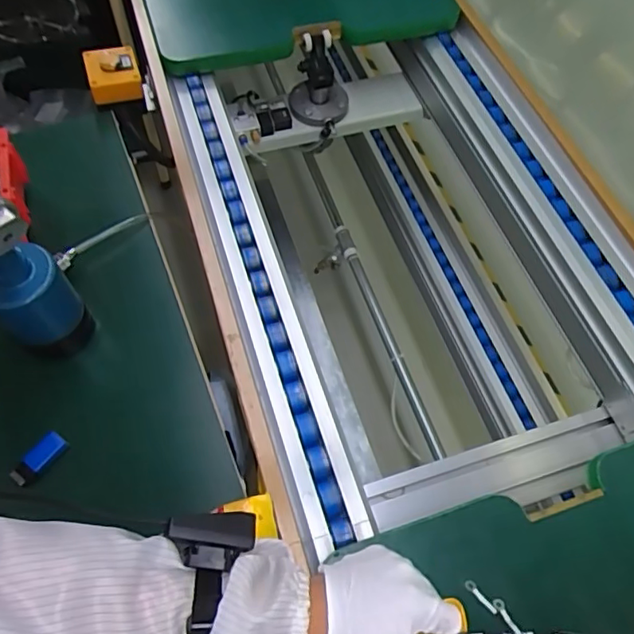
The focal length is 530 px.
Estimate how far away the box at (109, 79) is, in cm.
81.6
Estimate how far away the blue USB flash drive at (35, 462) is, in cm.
54.2
